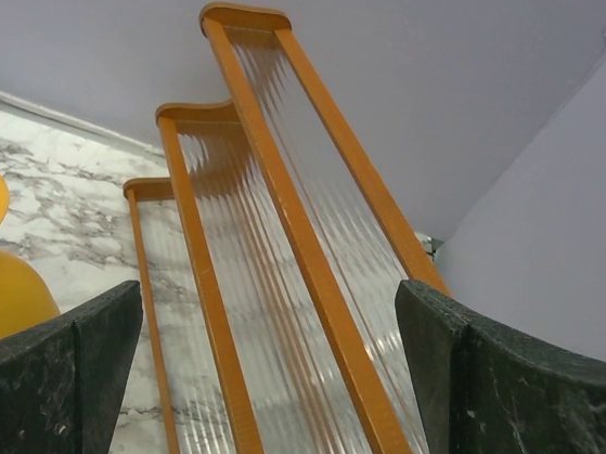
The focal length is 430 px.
**Question:** From where this photo was taken, how far away is the spot at pixel x=255, y=180 in mm? A rough figure will do. Digits only.
**Answer:** 694

**Question:** how much deeper in the frame is the spot at pixel x=559, y=4 than the spot at pixel x=128, y=295
Give it in mm. A rough figure will do. Digits only.
**Answer:** 382

**Question:** What's the range from the camera to the spot at pixel x=326, y=229 in mm? A rough figure will do. Digits only.
**Answer:** 332

**Question:** How far does the spot at pixel x=240, y=42 lie from the point of view of this shot in mm? A rough figure will do. Digits only.
**Answer:** 487

**Question:** The spot at pixel x=561, y=344 is how far from the camera in mm? A rough figure will do. Digits only.
**Answer:** 482

**Question:** Find the distance between the spot at pixel x=394, y=191 and the camera. Give it in mm. A rough figure will do. Digits only.
**Answer:** 750

**Question:** how far apart the spot at pixel x=128, y=295 and the spot at pixel x=561, y=344
Give it in mm. A rough figure will do. Digits only.
**Answer:** 504

